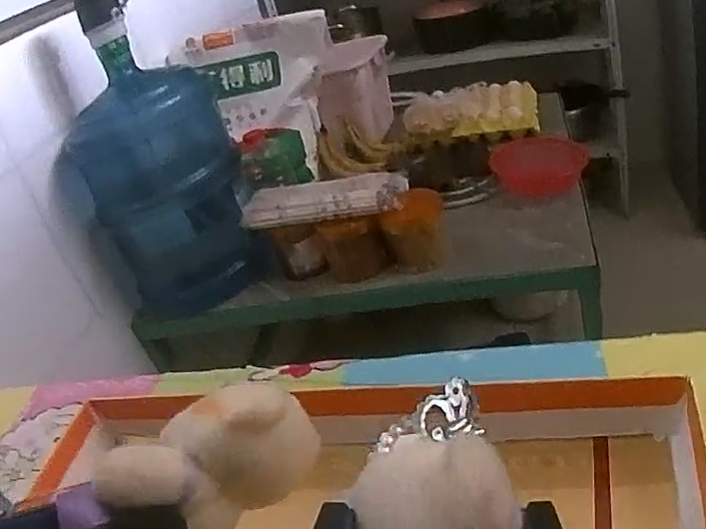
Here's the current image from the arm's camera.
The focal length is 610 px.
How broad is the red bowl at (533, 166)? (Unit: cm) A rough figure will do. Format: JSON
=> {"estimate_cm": 17}
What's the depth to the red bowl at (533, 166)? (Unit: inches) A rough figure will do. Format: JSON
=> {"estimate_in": 41}
